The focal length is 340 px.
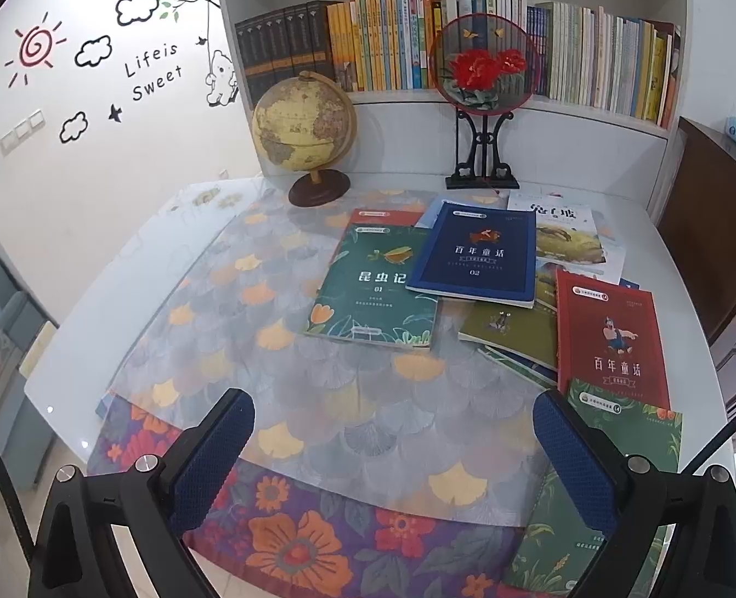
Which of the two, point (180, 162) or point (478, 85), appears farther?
point (180, 162)

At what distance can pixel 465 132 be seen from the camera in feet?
1.996

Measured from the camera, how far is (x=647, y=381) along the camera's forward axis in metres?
0.287

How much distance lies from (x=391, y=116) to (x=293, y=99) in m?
0.225

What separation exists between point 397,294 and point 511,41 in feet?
1.593

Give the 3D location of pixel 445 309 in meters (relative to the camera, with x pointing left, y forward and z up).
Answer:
(-0.099, 0.426, -0.013)

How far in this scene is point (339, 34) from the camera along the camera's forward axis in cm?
54.9

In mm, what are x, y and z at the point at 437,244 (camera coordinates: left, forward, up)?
(-102, 481, 80)

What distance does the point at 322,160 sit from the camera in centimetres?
59.5

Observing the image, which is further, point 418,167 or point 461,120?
point 418,167

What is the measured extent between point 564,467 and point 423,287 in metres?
0.352

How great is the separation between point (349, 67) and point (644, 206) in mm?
741

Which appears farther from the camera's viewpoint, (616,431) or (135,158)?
(135,158)

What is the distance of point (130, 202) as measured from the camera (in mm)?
1393

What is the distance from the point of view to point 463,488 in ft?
0.895

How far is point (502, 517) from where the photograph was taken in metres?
0.244

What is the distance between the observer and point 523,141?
1.889 ft

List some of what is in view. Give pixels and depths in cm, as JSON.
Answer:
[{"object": "blue book", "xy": [477, 254], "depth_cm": 44.9}, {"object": "red book", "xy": [611, 336], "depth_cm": 32.8}, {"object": "black stand", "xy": [483, 181], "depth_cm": 63.1}, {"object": "globe", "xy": [305, 129], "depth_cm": 51.7}]
